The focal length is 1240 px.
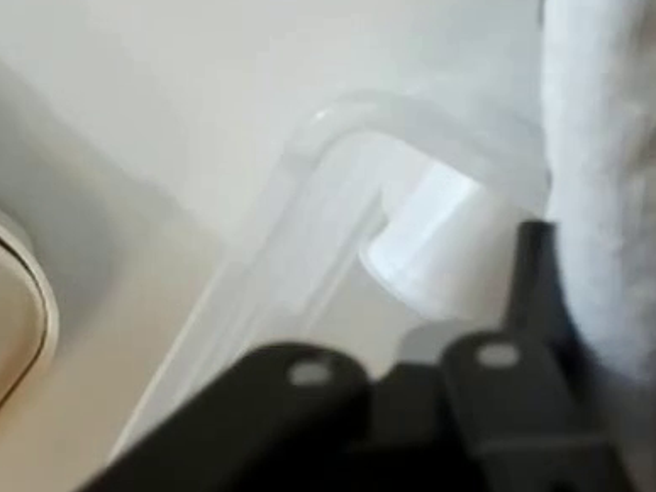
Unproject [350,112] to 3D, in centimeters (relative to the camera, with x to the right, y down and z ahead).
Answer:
(0.7, -3.9, 35.8)

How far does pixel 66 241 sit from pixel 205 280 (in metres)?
0.045

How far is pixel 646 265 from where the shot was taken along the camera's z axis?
13.8 cm

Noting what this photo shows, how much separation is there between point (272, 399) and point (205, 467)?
0.040 ft

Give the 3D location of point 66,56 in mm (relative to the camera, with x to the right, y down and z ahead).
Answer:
(-77, -56, 367)

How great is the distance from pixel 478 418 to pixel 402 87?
246mm

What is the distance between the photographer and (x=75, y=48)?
1.200 ft

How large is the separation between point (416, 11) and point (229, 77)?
58 mm

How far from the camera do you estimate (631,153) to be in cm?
13.4

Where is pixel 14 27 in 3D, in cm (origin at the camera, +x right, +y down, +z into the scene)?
(-9.2, -6.5, 36.7)

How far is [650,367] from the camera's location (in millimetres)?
142

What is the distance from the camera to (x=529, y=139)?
353mm

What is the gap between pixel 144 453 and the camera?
11.2 cm

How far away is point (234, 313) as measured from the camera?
38.4 cm

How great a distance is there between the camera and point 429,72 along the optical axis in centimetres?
35.1

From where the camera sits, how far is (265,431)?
0.114 metres
